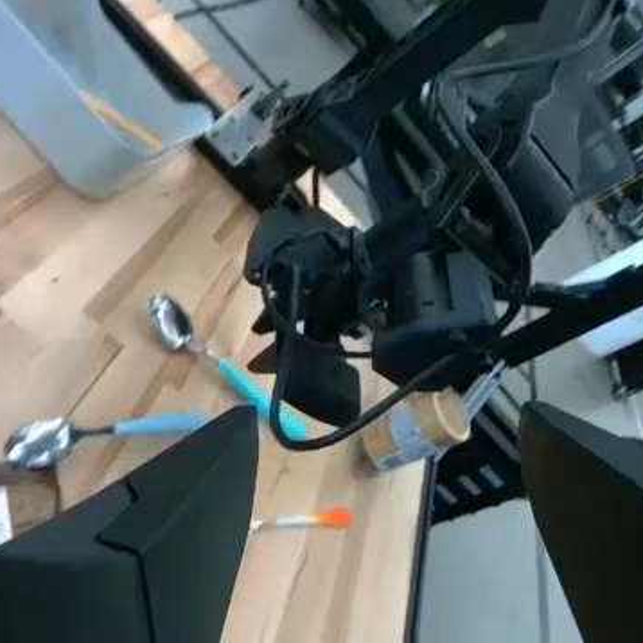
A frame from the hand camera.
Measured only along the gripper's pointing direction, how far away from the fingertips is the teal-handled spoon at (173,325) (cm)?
37.4 centimetres

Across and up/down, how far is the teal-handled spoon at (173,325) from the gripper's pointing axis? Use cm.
Left 15.4 centimetres / down 11.6 centimetres

